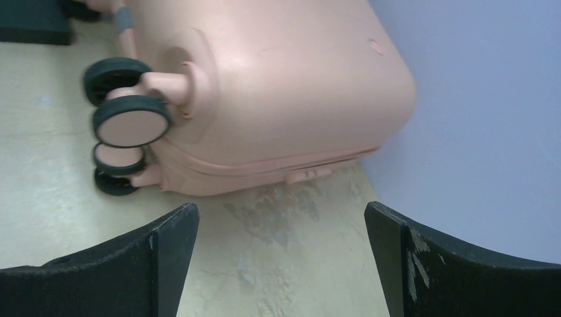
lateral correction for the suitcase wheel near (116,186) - Left 8 inches.
